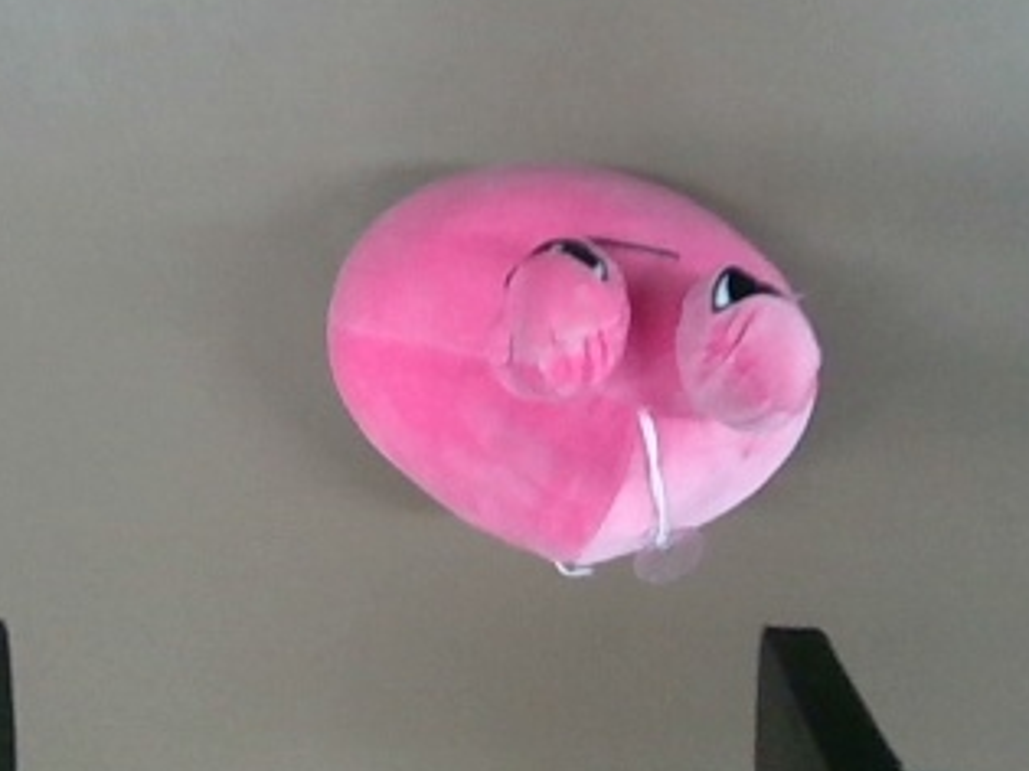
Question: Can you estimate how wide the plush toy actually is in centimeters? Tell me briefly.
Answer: The span of the plush toy from edge to edge is 16cm.

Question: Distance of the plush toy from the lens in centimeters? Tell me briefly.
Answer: The range from the camera to the plush toy is 37cm.

